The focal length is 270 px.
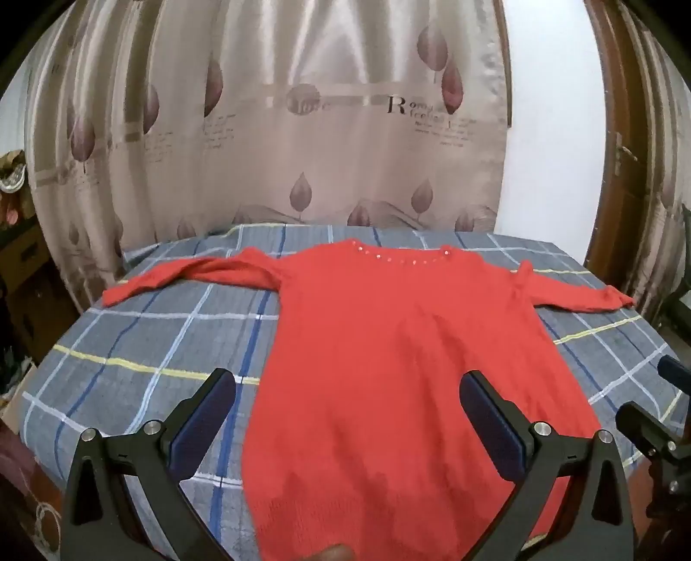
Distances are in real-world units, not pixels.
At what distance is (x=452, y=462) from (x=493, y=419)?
0.419 ft

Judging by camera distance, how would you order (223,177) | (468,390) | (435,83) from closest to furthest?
(468,390) < (435,83) < (223,177)

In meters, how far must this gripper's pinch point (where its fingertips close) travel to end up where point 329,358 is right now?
0.14

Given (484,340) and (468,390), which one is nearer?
(468,390)

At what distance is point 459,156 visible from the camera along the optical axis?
534 millimetres

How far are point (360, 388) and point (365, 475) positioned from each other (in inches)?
3.42

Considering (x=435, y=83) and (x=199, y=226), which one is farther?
(x=199, y=226)

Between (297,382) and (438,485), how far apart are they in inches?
6.11

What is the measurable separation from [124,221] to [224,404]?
728mm

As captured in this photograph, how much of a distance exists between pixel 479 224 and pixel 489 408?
2.216 feet

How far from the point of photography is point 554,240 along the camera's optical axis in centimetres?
66.5

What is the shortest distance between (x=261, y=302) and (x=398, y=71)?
1.740 feet

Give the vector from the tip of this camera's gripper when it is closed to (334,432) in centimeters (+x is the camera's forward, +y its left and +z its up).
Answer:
(6.3, 0.9, -7.9)

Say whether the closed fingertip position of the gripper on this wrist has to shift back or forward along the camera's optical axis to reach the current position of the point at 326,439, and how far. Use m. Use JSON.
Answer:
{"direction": "forward", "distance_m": 0.056}

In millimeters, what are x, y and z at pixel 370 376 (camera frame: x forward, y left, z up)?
(247, -23, -82)

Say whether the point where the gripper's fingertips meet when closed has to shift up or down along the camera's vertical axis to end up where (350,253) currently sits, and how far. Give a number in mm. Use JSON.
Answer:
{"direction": "up", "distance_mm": 107}

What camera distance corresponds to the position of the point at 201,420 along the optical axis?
74mm

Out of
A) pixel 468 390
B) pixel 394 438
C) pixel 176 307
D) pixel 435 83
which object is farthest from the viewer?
pixel 435 83

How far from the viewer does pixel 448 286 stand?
400 mm

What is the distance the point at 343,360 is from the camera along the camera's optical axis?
0.27 m

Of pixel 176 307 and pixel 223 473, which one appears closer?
pixel 223 473

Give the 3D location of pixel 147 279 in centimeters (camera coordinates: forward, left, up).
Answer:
(38.8, 36.6, 2.1)

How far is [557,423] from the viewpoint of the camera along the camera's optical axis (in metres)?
0.17

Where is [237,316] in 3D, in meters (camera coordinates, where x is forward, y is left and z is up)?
(0.334, 0.145, -0.033)

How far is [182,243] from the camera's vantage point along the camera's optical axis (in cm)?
57.0

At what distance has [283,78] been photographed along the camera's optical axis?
16.74 inches

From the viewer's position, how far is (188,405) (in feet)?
0.24
